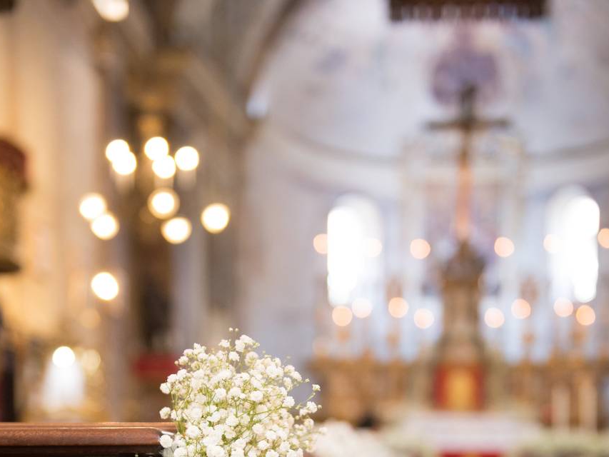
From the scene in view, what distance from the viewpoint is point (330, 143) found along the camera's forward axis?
2067cm

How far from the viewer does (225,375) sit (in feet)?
8.92

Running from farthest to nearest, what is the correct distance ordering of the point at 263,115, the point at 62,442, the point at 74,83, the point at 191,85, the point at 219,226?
the point at 263,115 → the point at 191,85 → the point at 74,83 → the point at 219,226 → the point at 62,442

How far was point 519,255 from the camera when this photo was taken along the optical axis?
20.8 meters

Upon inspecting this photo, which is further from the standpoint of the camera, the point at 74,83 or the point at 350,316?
the point at 350,316

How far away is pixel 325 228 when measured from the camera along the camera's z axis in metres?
20.8

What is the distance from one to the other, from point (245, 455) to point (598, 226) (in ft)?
60.4

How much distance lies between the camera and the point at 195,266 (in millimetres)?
13634

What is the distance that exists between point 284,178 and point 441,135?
3.43 meters

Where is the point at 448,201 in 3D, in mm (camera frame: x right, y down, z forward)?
(2869, -535, 21248)

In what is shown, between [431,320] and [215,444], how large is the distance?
18.0 meters

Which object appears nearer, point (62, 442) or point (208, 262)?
point (62, 442)

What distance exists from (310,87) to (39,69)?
36.8ft

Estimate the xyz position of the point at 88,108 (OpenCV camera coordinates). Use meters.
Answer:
(-2.17, -1.21, 10.74)

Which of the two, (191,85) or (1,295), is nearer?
(1,295)

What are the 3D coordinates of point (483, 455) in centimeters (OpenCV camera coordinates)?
(214, 271, 1271)

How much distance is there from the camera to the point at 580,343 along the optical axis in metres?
18.4

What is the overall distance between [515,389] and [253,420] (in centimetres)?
1632

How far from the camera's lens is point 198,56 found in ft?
43.4

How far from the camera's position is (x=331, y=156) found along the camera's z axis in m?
20.7

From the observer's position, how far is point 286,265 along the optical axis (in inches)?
792

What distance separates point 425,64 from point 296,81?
8.66ft

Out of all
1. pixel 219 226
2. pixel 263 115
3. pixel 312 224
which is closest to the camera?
pixel 219 226
